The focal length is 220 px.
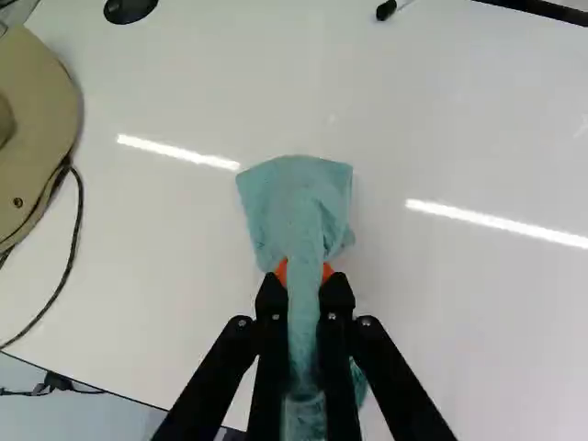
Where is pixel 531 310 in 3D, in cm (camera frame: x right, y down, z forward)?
(23.9, 8.4, 21.9)

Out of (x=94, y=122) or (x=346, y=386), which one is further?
(x=94, y=122)

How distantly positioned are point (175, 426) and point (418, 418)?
0.090 m

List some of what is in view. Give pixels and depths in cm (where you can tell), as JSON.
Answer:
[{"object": "green towel", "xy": [299, 203], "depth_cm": 14.5}, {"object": "tan hat", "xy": [37, 110]}]

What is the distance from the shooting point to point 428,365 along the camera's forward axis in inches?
8.37

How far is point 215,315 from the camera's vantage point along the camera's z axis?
0.228m

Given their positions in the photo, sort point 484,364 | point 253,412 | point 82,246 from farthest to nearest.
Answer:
1. point 82,246
2. point 484,364
3. point 253,412

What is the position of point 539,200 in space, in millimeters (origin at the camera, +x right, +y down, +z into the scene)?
(273, -34, 243)

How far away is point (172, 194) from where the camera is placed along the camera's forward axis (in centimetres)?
25.7

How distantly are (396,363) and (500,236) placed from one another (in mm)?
228

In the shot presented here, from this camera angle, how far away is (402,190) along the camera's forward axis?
9.83 inches

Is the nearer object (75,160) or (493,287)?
(493,287)

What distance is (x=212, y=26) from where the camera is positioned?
30.7cm

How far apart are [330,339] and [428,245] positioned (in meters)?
0.183

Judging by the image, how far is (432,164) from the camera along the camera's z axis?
0.255m

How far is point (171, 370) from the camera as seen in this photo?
8.60 inches

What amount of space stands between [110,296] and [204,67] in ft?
1.009

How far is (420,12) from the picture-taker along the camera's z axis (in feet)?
0.992
